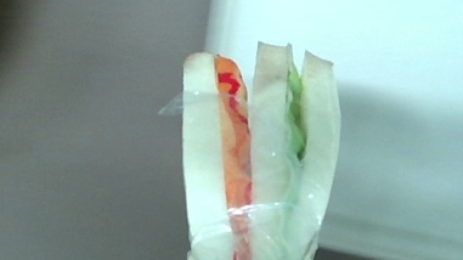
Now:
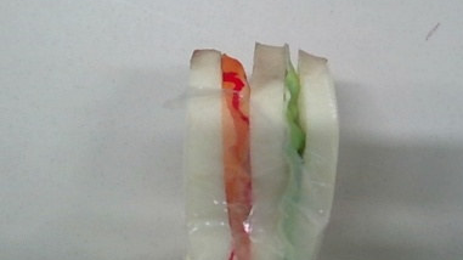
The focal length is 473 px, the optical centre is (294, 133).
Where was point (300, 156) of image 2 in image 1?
moved
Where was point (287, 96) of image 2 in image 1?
moved
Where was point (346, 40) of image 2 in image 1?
out of view
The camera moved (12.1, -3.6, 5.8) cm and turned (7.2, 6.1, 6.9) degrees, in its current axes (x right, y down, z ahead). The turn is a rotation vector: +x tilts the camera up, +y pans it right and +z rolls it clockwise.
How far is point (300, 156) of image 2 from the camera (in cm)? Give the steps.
In image 1: it moved, so can't triangulate
Depth by eye ≈ 13.3 cm
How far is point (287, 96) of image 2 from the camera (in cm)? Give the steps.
In image 1: it moved, so can't triangulate
Depth by eye ≈ 13.7 cm
